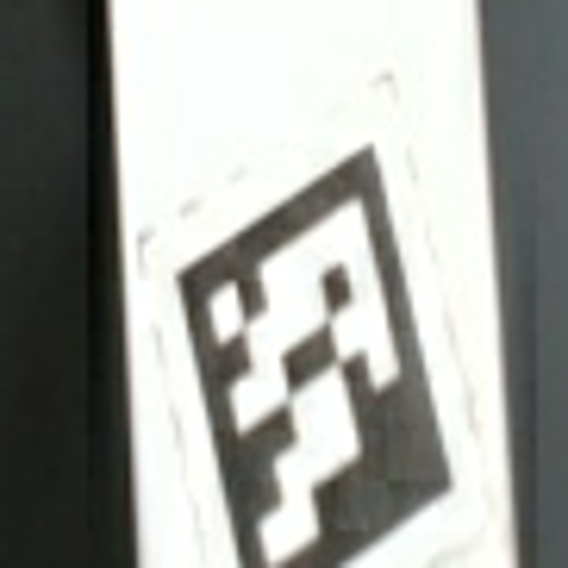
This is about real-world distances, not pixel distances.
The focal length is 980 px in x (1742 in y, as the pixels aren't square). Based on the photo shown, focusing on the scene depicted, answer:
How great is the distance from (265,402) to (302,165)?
0.01 metres

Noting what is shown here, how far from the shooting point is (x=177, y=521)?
8.8 cm

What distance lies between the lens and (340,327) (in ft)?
0.29

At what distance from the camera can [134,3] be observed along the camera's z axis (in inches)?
3.61

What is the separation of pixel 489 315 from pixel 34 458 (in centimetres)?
6.0

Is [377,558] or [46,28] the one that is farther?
[46,28]

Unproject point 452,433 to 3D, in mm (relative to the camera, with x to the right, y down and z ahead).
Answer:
(15, 8, 89)

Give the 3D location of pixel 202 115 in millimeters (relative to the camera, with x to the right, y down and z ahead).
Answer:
(-7, -9, 91)

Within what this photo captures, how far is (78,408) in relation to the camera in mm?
123

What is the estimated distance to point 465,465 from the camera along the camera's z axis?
8.9 centimetres

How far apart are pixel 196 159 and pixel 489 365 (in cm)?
2.9

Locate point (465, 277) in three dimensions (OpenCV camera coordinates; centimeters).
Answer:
(1.7, 0.0, 9.1)

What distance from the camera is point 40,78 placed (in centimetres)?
12.6

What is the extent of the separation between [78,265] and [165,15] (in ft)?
0.12

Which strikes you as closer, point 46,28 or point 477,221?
point 477,221

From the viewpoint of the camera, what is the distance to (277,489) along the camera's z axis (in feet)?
0.29

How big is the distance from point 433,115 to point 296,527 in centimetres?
2.5

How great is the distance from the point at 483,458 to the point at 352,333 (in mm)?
14

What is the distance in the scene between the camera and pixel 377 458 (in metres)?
0.09

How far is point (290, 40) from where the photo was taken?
0.09 metres
